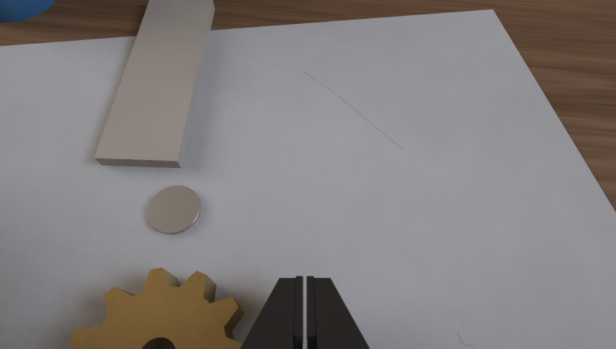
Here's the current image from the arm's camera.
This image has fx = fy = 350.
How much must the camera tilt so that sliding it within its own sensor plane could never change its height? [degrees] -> 28
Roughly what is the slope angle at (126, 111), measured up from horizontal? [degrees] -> 0
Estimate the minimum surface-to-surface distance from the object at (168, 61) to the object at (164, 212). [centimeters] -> 0.9
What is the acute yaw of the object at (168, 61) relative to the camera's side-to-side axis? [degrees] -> 89
